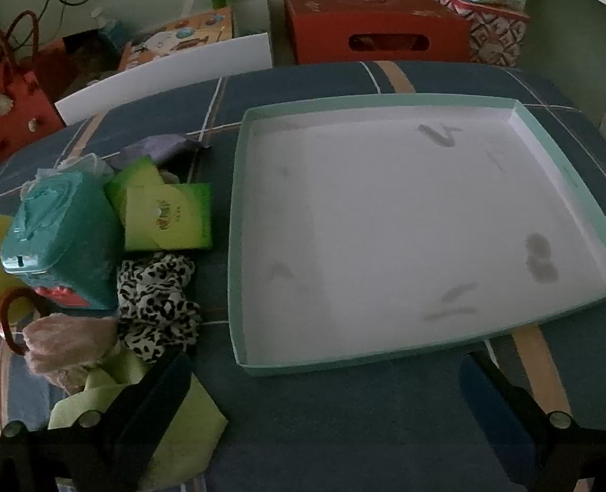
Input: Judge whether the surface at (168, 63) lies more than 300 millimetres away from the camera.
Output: yes
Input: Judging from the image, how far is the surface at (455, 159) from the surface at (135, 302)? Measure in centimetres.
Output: They're about 27.9 centimetres apart.
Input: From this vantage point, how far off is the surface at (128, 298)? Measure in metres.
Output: I'd estimate 0.193 metres.
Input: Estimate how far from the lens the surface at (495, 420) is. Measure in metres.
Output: About 0.069 metres.
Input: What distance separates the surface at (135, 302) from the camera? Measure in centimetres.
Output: That's 18.0 centimetres.
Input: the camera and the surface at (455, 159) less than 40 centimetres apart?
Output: yes
